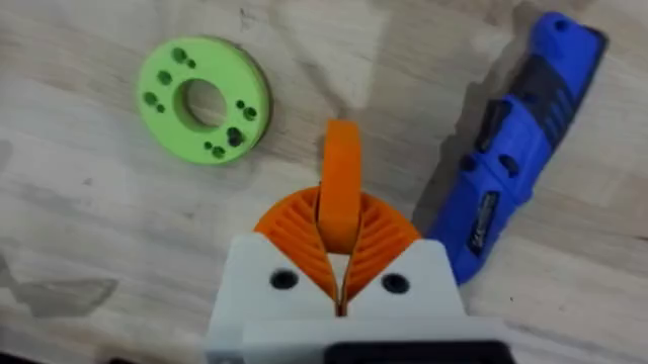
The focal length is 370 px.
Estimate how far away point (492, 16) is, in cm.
23.8
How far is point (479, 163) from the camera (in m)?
0.246
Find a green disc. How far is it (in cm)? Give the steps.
Position in the image: (189, 60)
Edge pixels: (138, 100), (268, 100)
Apparent size = 268 - 138 = 130 px
Real size ≈ 9.0 cm
Distance from the camera = focal length · real size / apparent size = 370 · 9.0 / 130 = 25.6 cm
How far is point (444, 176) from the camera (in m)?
0.287
